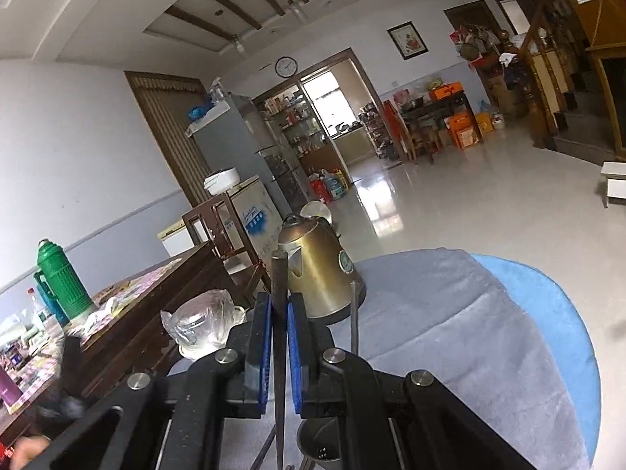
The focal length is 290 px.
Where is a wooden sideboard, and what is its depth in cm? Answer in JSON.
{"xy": [142, 315], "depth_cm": 68.8}
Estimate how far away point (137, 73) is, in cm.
252.5
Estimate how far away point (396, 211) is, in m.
2.54
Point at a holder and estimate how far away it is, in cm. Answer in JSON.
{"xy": [320, 449], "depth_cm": 21.9}
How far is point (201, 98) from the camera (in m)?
3.63
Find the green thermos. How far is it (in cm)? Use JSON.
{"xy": [61, 278], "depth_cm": 77.8}
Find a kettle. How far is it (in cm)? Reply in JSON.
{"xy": [315, 269], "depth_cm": 54.1}
